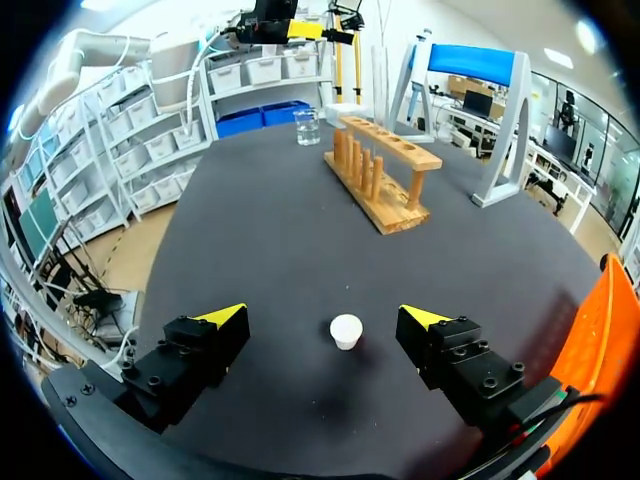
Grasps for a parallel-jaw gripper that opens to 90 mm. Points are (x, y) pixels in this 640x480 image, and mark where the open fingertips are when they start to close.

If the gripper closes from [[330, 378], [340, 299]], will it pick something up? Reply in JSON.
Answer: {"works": true}

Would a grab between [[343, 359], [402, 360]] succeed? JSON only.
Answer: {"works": false, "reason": "finger_hits_object"}

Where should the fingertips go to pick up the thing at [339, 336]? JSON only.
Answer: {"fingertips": [[317, 335], [374, 338]]}

